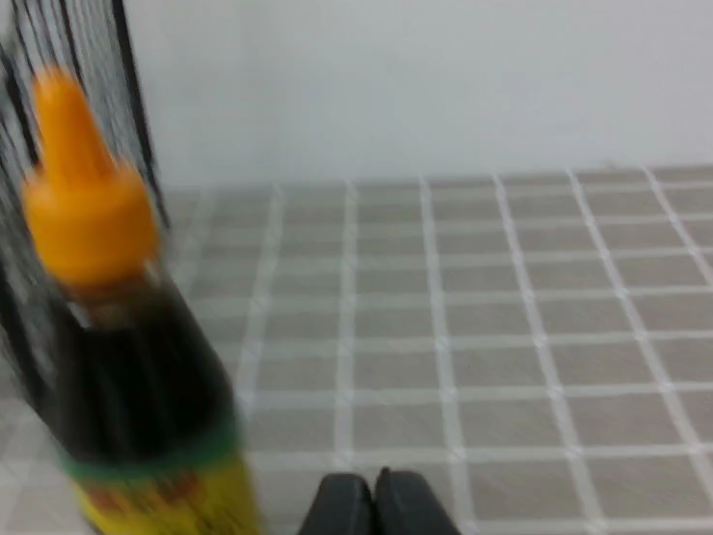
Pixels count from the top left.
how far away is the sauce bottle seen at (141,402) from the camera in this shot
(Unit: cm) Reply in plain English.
23.9 cm.

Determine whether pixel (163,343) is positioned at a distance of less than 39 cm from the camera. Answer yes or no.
yes

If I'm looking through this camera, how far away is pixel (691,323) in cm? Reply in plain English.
It's 44.4 cm away.

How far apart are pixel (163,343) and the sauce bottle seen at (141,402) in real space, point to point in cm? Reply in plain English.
My estimate is 1.7 cm.

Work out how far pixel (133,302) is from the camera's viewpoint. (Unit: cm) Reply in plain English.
Pixel (133,302) sits about 23.4 cm away.

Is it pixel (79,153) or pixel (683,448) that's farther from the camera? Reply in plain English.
Pixel (683,448) is more distant.

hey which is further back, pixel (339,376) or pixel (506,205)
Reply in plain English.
My answer is pixel (506,205).

